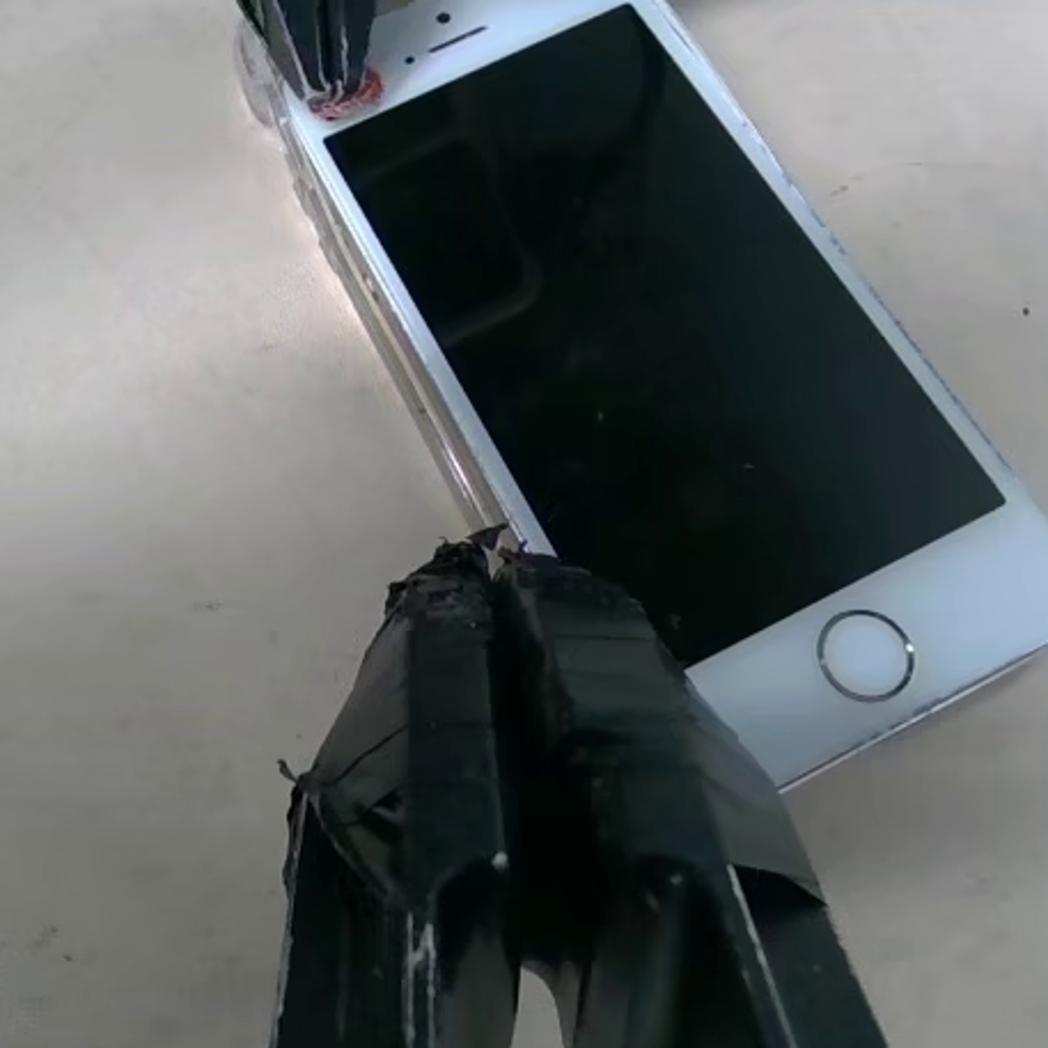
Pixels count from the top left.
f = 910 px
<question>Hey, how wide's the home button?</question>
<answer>Approximately 1.1 cm</answer>
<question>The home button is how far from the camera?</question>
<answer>Approximately 10.0 cm</answer>
